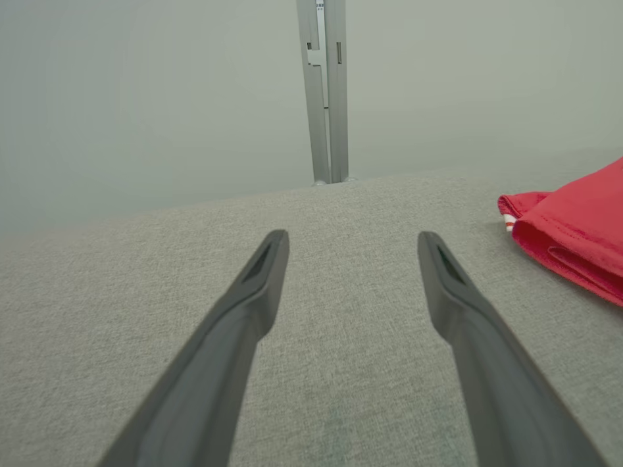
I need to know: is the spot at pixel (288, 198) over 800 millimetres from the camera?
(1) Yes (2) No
(2) No
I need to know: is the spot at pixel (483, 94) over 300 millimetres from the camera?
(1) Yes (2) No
(1) Yes
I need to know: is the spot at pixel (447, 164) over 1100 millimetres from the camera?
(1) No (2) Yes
(1) No
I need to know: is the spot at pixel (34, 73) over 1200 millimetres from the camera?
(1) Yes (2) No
(2) No
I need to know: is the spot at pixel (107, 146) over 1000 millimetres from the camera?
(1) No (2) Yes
(1) No
